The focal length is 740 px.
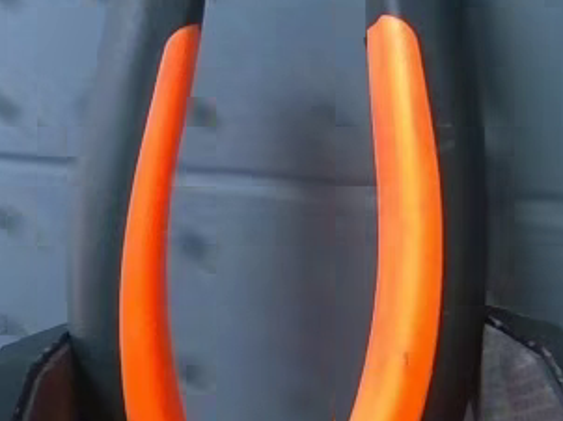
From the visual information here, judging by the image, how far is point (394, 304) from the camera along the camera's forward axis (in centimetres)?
8.5

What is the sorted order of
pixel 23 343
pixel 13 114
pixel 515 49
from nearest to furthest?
pixel 23 343
pixel 515 49
pixel 13 114

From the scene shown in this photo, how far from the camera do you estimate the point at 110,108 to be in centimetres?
8.5

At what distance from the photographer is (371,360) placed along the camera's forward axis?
0.279 feet

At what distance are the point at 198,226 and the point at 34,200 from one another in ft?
0.134

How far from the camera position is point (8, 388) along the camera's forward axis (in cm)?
7.1

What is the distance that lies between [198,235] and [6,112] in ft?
0.166

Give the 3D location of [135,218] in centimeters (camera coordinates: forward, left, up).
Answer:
(8.4, 1.7, -0.1)

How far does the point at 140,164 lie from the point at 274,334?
5.5 cm

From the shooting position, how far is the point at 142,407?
81 mm

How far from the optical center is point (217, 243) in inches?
5.19

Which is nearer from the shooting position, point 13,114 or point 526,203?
point 526,203

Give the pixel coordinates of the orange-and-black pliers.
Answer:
(407, 230)

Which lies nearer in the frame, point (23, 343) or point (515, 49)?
point (23, 343)

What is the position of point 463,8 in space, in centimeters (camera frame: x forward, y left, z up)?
(9.3, -2.2, 2.4)

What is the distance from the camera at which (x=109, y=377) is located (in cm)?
8.1

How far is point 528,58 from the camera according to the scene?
10.8cm
